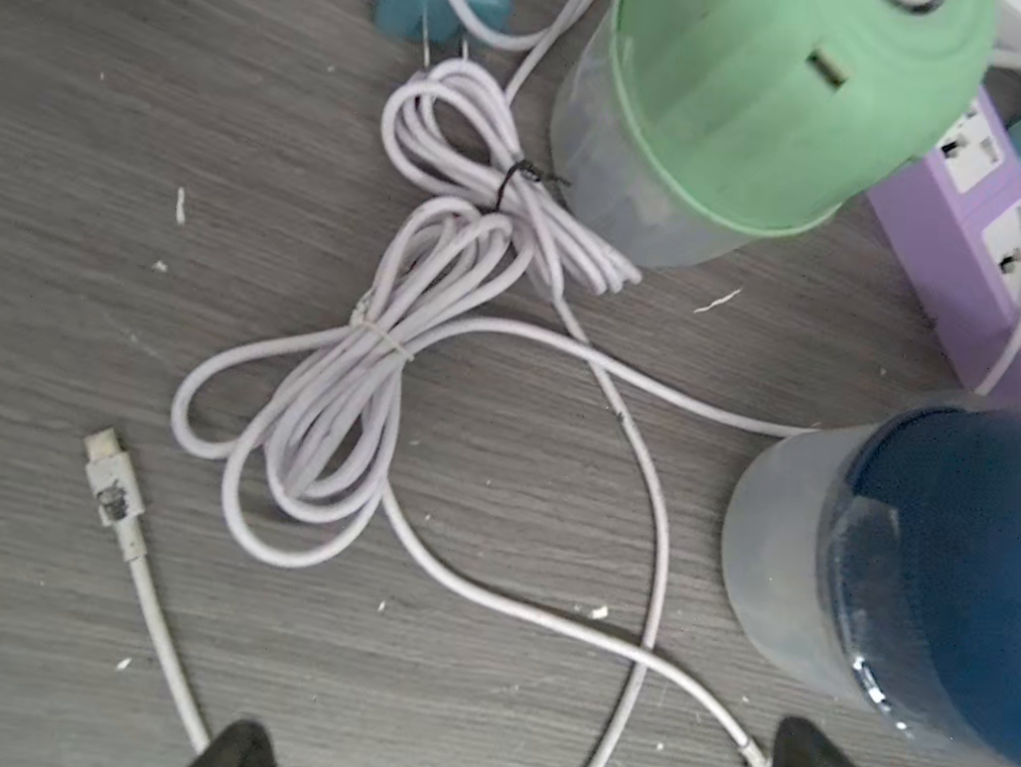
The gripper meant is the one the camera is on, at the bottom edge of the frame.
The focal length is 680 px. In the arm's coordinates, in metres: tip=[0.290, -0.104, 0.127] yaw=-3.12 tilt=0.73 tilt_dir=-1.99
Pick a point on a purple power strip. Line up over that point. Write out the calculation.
Purple power strip: pixel (954, 207)
Going straight down, the gripper lands at: (369, 631)
Offset right in the picture ≈ 0.213 m
Offset up in the picture ≈ 0.139 m
Picture right, in the arm's axes = (cos(yaw), sin(yaw)) = (cos(-3.12), sin(-3.12)) = (-1.000, -0.022)
Picture up, in the arm's axes = (-sin(yaw), cos(yaw)) = (0.022, -1.000)
Move = offset right · picture right + offset up · picture up = 0.213 · (-1.000, -0.022) + 0.139 · (0.022, -1.000) = (-0.210, -0.144) m
New position = tip + move = (0.290, -0.104) + (-0.210, -0.144) = (0.080, -0.248) m
Length of the move = √((-0.210)² + (-0.144)²) = 0.255 m
Lined up before moving (within 0.02 m)? 0.255 ≥ 0.02, so no
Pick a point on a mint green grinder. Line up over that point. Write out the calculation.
Mint green grinder: pixel (785, 55)
Going straight down, the gripper lands at: (369, 631)
Offset right in the picture ≈ 0.067 m
Offset up in the picture ≈ 0.122 m
Picture right, in the arm's axes = (cos(yaw), sin(yaw)) = (cos(-3.12), sin(-3.12)) = (-1.000, -0.022)
Picture up, in the arm's axes = (-sin(yaw), cos(yaw)) = (0.022, -1.000)
Move = offset right · picture right + offset up · picture up = 0.067 · (-1.000, -0.022) + 0.122 · (0.022, -1.000) = (-0.064, -0.123) m
New position = tip + move = (0.290, -0.104) + (-0.064, -0.123) = (0.226, -0.227) m
Length of the move = √((-0.064)² + (-0.123)²) = 0.139 m
Lined up before moving (within 0.02 m)? 0.139 ≥ 0.02, so no
